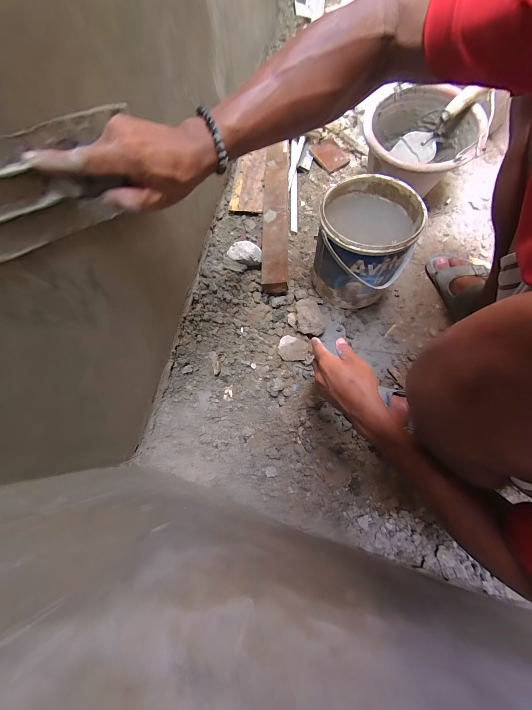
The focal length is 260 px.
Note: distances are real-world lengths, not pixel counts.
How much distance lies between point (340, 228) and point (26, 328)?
0.56 metres

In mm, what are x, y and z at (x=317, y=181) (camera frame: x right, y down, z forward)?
(142, -480, 726)

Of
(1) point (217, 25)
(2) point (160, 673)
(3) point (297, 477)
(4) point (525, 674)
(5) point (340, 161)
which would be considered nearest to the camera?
(2) point (160, 673)

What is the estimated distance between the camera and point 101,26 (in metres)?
0.27

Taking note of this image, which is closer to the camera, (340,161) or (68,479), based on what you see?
(68,479)

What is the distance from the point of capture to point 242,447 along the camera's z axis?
52.7 cm

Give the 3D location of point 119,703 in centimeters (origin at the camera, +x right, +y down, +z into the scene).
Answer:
(-6.3, 15.1, 11.4)

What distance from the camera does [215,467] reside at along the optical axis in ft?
1.69

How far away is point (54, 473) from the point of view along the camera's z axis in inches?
12.22

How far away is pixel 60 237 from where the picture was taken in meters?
0.26

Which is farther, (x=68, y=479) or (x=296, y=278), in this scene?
(x=296, y=278)

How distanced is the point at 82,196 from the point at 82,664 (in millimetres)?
352

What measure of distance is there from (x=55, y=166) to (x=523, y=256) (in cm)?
42.7

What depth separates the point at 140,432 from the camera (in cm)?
49.3

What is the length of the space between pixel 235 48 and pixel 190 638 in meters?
1.09

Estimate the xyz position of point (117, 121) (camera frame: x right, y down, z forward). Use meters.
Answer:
(-0.135, -0.212, 0.238)

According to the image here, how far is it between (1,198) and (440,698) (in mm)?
485

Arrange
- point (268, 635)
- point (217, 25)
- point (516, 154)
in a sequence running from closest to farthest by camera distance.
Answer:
point (268, 635), point (516, 154), point (217, 25)

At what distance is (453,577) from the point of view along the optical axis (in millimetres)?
449

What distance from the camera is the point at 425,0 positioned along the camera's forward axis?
0.23m

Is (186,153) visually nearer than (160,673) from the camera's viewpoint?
No

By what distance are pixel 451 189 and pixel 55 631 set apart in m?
0.99

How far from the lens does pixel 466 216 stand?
2.174ft
